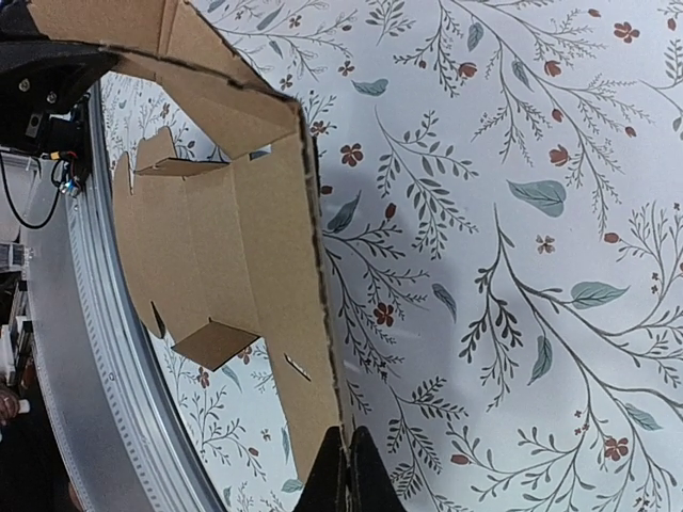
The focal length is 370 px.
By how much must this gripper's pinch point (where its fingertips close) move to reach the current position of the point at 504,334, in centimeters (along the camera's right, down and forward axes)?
(8.6, -0.9, 8.9)

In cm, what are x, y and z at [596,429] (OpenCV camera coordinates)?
(13.9, 9.7, 15.1)

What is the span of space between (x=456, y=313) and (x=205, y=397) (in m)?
0.233

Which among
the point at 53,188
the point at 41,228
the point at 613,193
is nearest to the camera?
the point at 613,193

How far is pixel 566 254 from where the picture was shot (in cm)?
16.8

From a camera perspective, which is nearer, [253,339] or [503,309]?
[503,309]

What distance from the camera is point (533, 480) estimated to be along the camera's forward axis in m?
0.164

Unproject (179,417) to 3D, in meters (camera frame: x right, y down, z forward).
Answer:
(-0.169, 0.169, 0.324)

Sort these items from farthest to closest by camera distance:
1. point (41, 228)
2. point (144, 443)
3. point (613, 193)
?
1. point (41, 228)
2. point (144, 443)
3. point (613, 193)

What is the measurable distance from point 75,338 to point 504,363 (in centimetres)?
59.3

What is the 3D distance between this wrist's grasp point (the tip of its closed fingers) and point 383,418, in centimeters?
13.3

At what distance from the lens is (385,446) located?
0.210 meters

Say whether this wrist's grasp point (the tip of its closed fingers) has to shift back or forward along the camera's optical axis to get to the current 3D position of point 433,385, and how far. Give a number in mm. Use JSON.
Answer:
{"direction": "forward", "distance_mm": 106}

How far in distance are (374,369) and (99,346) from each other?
0.401 meters

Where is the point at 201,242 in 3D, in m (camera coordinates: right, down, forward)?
(-0.095, -0.007, 0.232)

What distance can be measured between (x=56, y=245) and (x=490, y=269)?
27.67 inches

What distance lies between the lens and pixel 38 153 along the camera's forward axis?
422mm

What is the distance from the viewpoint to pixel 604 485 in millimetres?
142

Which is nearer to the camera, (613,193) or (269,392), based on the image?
(613,193)

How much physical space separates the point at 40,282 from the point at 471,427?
0.836 meters

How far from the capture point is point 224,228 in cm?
21.4

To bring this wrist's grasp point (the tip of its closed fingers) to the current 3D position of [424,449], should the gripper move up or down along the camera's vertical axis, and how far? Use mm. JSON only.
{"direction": "down", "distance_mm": 68}

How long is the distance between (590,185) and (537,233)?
0.041 m

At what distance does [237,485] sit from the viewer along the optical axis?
0.902ft

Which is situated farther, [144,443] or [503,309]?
[144,443]

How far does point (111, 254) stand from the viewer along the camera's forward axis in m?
0.394

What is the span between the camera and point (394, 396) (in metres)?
0.211
